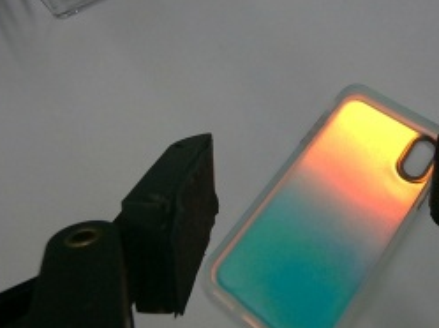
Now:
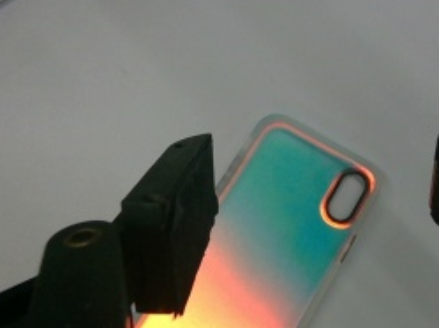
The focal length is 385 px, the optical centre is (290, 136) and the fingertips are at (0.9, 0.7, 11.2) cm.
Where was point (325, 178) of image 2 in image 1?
[397, 144]
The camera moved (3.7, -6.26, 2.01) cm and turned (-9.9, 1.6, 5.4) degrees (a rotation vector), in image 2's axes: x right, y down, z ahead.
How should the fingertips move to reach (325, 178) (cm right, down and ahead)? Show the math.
In image 1: (397, 144)
Lens distortion: small
With the camera's turn undone = (397, 144) rotated by (9.9, -1.6, -5.4) degrees = (384, 68)
Disparity in y = 68 - 178 = -110 px
Pixels from centre = 68 - 136 = -68 px
Depth = (focal length * move down - pixels from centre * move ahead) / disparity = (385 * (-6.26) - (-68) * 2.01) / (-110) = (-2410.1 - (-136.68)) / (-110) = -2273.42 / (-110) = 20.7 cm
Right of the camera = (x - centre x) * depth / focal length = (325 - 290) * 20.7 / 385 = 1.9 cm
Down from the camera = (y - centre y) * depth / focal length = (178 - 136) * 20.7 / 385 = 2.3 cm
From the fingertips = (right, down, depth) - fingertips = (1.9, 2.3, 20.7) - (0.9, 0.7, 11.2) = (1.0, 1.6, 9.5) cm
Between the fingers? no
